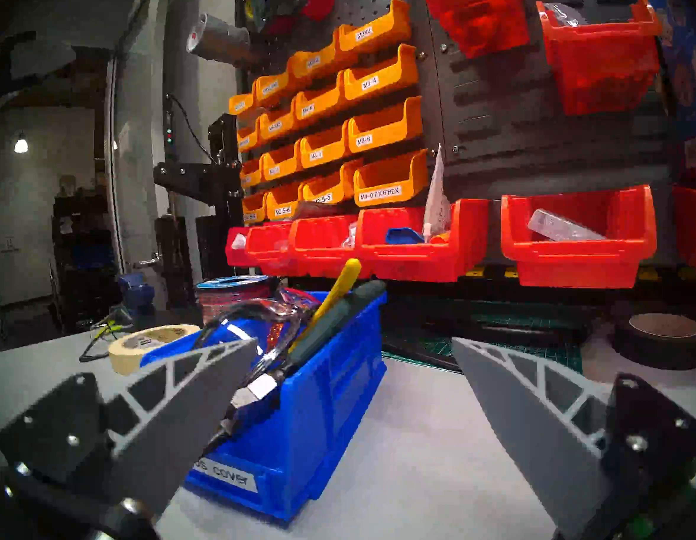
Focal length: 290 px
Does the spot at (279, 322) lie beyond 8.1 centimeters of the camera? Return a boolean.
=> true
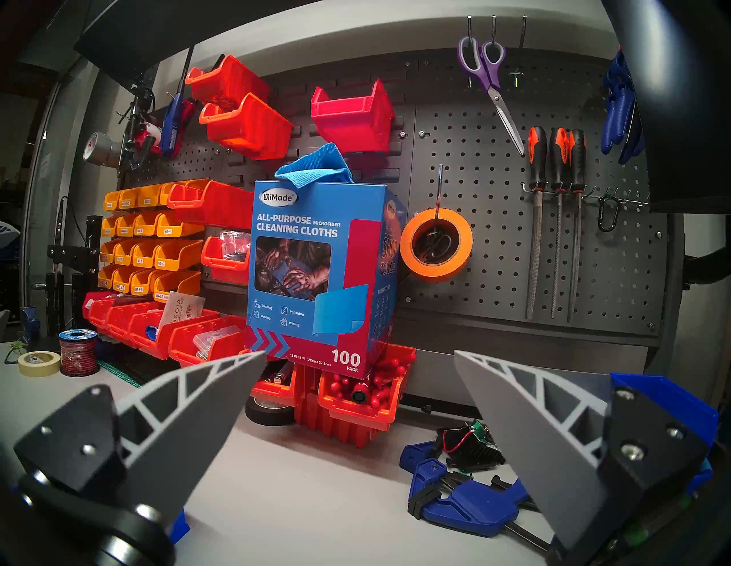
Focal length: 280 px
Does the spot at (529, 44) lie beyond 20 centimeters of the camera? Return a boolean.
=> true
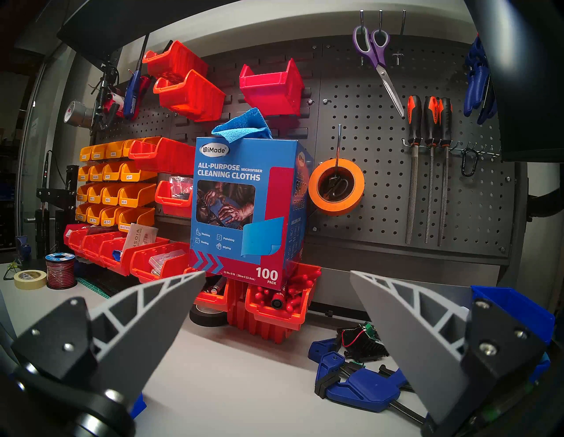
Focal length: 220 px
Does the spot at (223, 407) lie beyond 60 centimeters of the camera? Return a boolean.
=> false
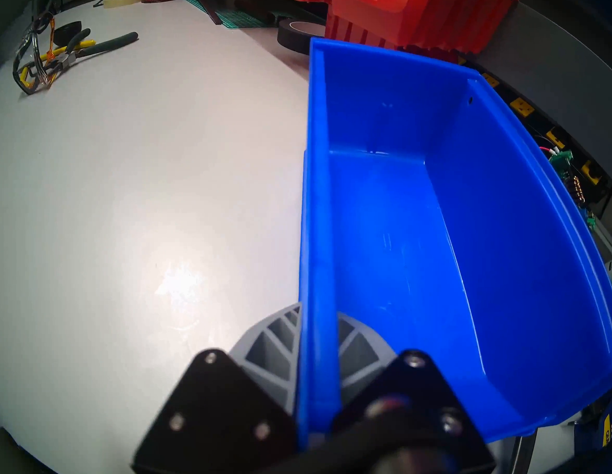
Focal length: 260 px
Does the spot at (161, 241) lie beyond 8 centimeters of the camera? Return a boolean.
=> true
